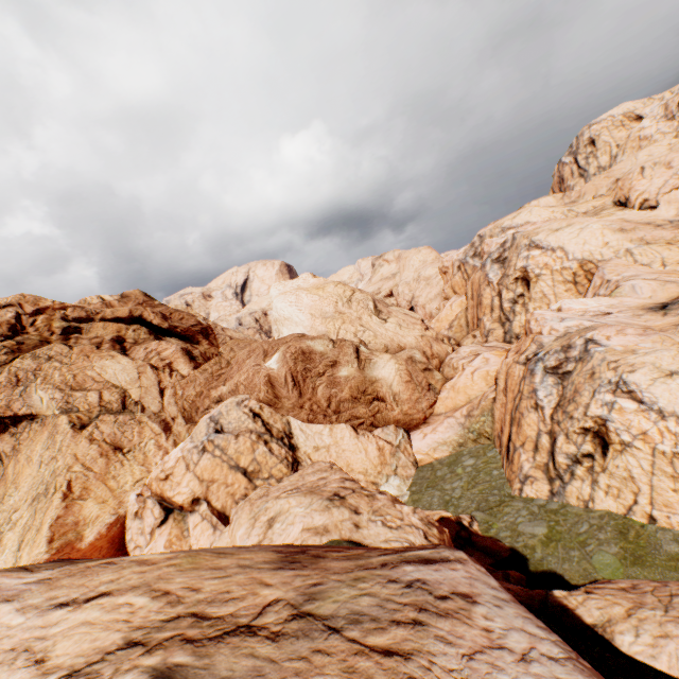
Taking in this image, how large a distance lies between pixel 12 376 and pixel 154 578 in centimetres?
3565

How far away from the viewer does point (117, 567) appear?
3.12m

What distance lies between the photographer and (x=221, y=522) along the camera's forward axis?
23141 mm

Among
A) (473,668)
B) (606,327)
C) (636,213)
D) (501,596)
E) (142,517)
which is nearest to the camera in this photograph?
(473,668)

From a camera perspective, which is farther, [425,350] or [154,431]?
[425,350]

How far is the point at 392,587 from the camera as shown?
275cm

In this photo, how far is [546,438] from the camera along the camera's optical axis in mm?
18375

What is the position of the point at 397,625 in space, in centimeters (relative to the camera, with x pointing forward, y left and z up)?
(235, -40, -198)

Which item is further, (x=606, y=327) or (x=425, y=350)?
(x=425, y=350)

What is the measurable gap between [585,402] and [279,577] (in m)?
18.6

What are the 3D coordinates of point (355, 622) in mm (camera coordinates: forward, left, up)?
(2355, -114, -1962)

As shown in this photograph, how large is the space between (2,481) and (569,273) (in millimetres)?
51884

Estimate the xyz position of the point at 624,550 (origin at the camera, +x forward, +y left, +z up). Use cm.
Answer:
(1367, -1147, -848)

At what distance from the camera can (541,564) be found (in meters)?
14.5

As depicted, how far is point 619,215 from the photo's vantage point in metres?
42.4

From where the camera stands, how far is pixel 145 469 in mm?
27984

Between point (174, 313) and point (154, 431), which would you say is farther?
point (174, 313)

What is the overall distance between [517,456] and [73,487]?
30.8 metres

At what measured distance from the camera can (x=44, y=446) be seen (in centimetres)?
2631

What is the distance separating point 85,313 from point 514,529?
43385 mm

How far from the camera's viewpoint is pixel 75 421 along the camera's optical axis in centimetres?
2767

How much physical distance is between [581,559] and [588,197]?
190 feet

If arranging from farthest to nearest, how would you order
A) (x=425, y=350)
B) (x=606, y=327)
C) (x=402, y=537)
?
1. (x=425, y=350)
2. (x=606, y=327)
3. (x=402, y=537)
